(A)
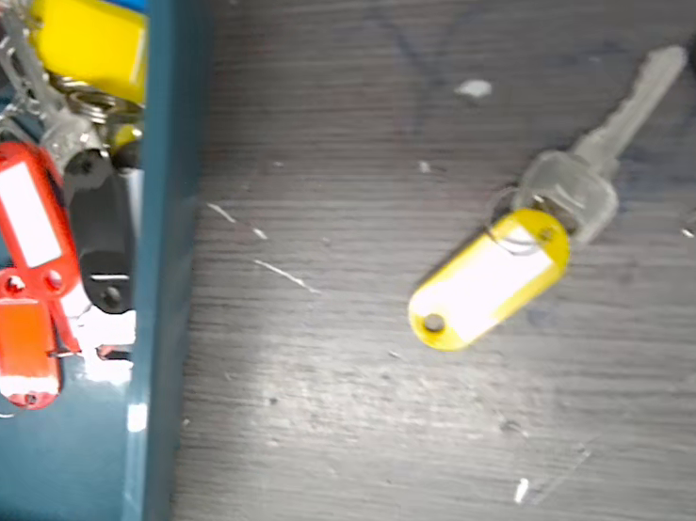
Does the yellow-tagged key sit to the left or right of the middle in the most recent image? Right
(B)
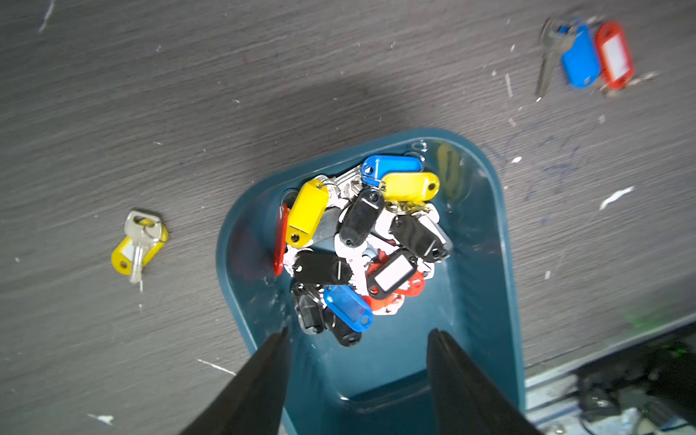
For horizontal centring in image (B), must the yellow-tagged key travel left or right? Right
